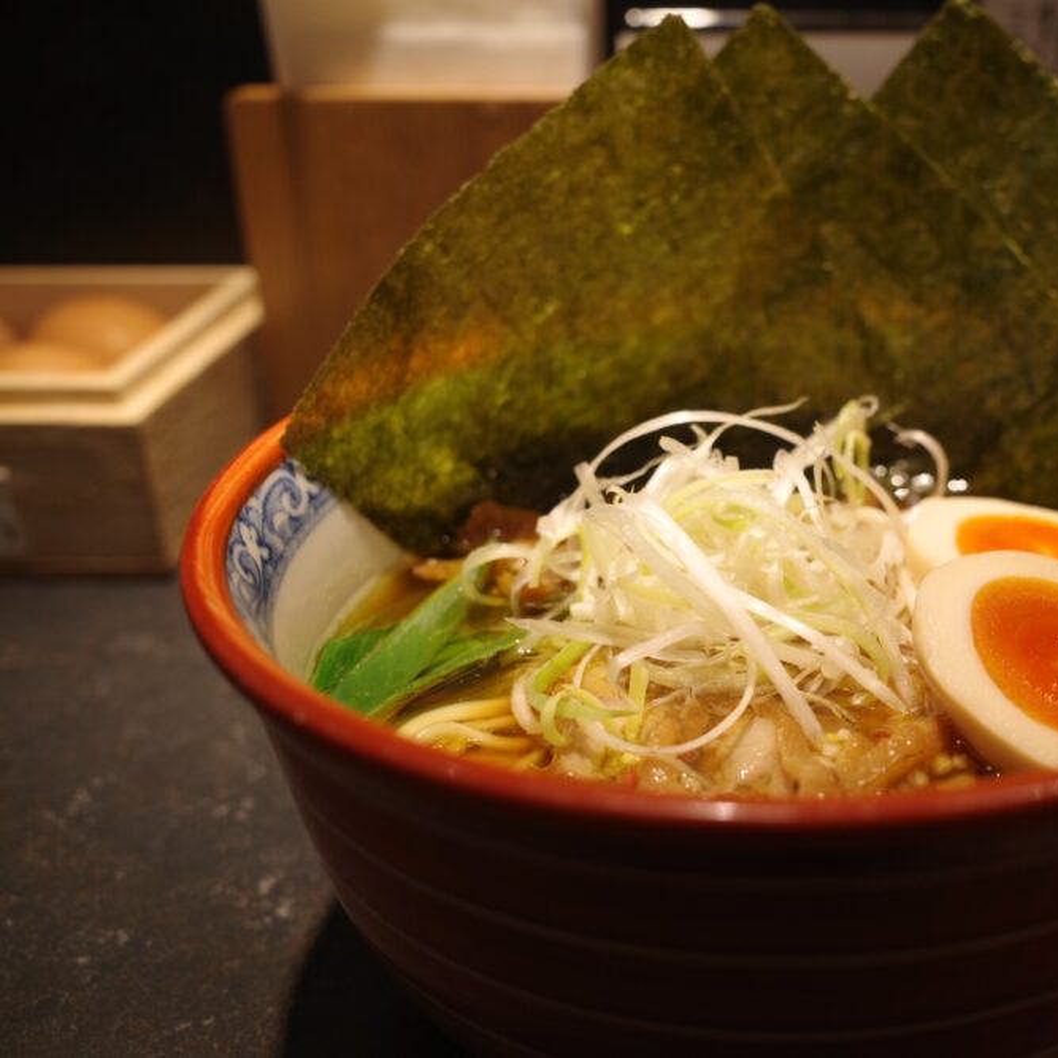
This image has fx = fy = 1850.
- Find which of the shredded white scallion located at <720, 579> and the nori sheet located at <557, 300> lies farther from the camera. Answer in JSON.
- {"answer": "nori sheet"}
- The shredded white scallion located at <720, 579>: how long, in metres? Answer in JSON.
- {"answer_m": 0.079}
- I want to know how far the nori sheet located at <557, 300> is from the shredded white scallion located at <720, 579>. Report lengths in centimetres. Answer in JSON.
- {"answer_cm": 8.3}
